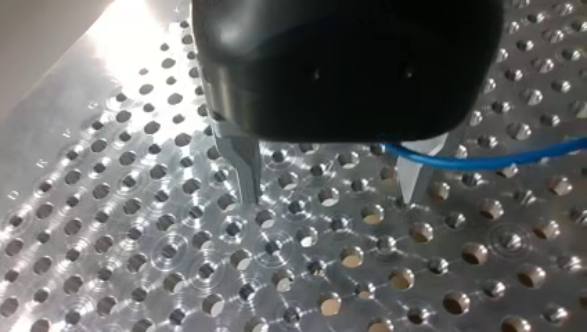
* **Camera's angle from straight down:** 33°
